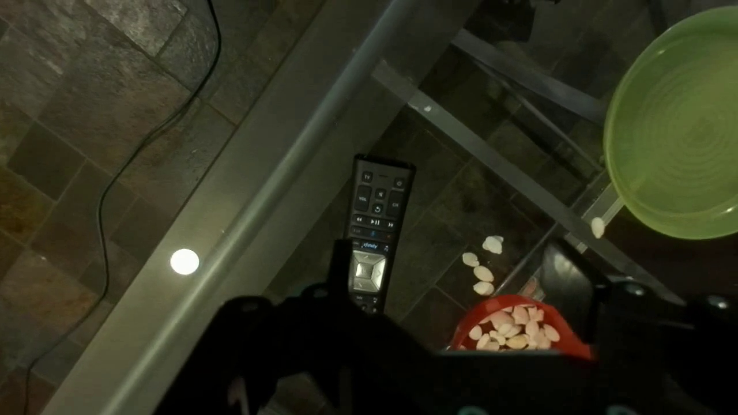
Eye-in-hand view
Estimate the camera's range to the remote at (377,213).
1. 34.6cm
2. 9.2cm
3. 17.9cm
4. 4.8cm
1
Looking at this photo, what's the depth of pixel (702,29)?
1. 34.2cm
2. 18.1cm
1
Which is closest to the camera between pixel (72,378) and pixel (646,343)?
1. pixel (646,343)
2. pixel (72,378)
1
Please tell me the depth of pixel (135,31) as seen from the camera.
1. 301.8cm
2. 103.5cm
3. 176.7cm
2
